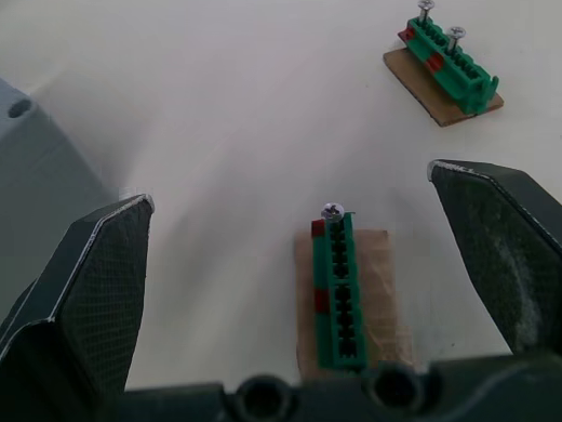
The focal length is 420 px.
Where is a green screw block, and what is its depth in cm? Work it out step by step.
Pixel: (344, 289)
Edge pixels: (314, 292), (359, 287)
Size in pixels = √((359 - 314)² + (292 - 287)²) = 45 px
Real size ≈ 1.3 cm
Distance from the camera = focal length · real size / size in pixels = 420 · 1.3 / 45 = 12.1 cm
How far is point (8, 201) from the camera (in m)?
0.11
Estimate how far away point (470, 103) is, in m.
0.15
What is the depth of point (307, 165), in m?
0.16
